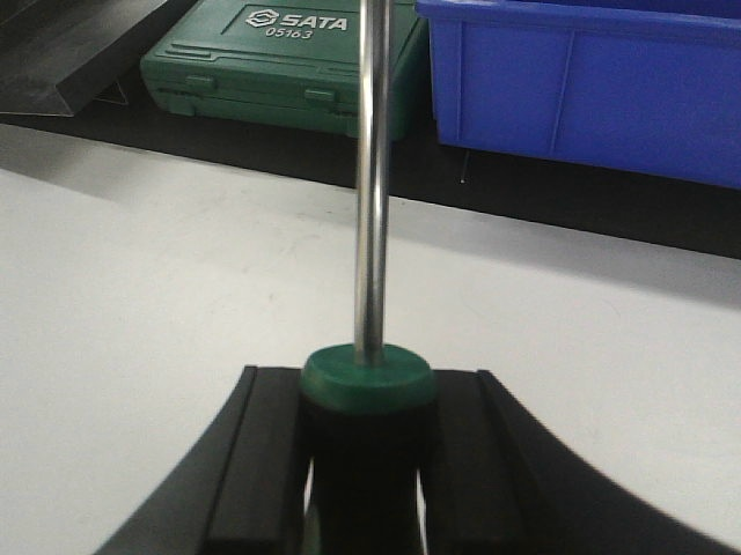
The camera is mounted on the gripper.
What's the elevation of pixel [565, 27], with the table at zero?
201mm.

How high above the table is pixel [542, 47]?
177mm.

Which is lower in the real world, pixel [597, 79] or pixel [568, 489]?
Pixel [597, 79].

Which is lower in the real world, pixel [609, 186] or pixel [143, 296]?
Pixel [143, 296].

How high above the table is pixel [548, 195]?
22mm.

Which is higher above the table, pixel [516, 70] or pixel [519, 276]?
Pixel [516, 70].

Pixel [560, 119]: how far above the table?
100mm.

